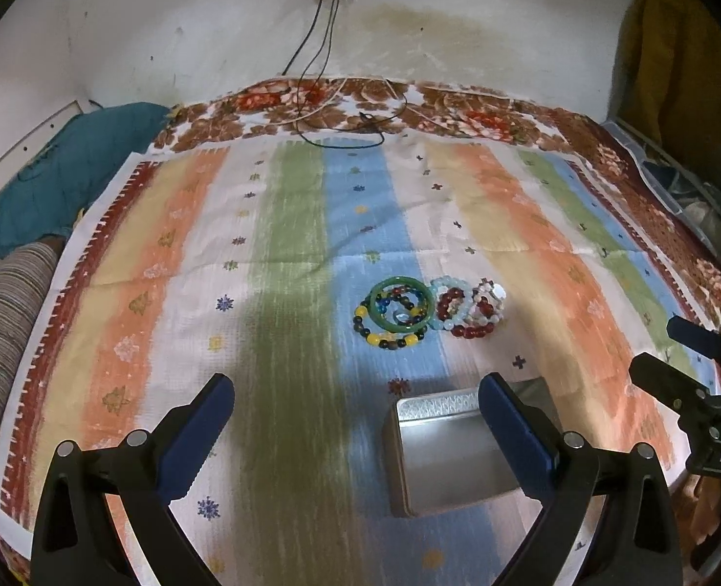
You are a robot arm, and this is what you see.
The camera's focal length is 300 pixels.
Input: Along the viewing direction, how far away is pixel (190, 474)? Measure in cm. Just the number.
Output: 6.7
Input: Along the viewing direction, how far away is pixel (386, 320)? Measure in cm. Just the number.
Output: 33.0
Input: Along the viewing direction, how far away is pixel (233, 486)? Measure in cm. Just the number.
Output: 20.5
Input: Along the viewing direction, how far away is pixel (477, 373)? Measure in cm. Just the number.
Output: 29.5
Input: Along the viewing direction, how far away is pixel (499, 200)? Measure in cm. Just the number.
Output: 50.8
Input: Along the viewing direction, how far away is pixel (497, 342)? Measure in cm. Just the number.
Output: 31.7
